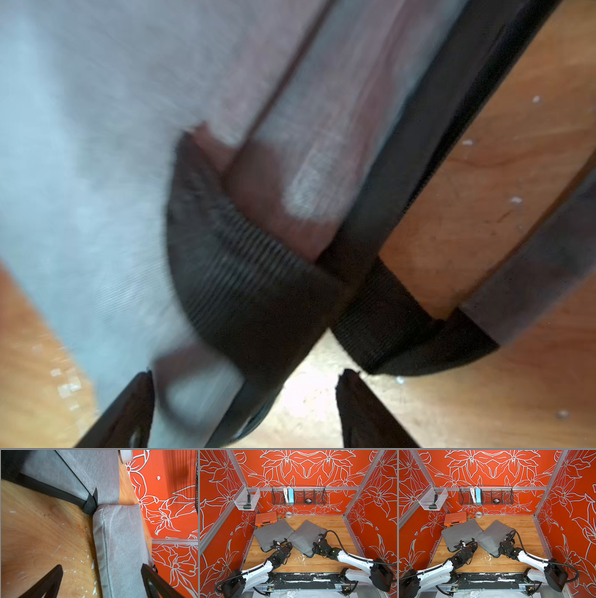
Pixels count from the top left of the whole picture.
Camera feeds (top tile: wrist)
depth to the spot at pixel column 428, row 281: 13.6 centimetres
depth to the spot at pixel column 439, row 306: 13.5 centimetres
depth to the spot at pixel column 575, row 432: 12.3 centimetres
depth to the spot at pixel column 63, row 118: 9.2 centimetres
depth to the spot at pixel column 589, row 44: 12.5 centimetres
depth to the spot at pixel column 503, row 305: 12.9 centimetres
